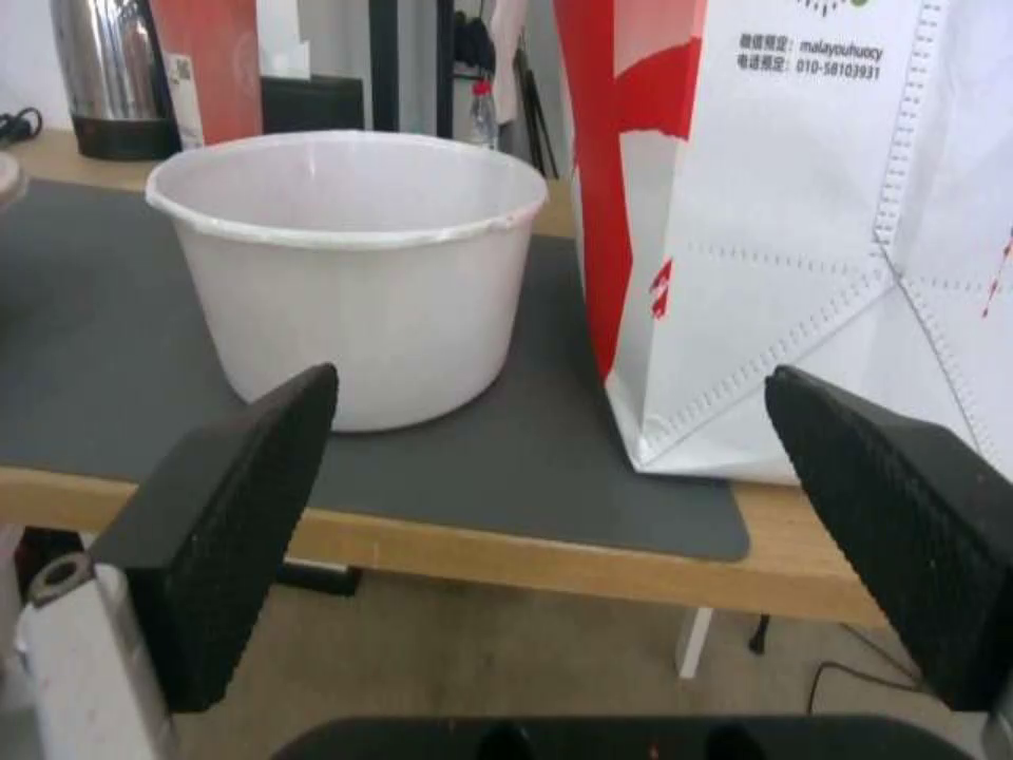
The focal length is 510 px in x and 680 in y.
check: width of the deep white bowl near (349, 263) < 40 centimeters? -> yes
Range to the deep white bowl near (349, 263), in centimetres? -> 26.4 centimeters
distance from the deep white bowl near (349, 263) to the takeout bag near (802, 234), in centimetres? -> 23.9 centimeters
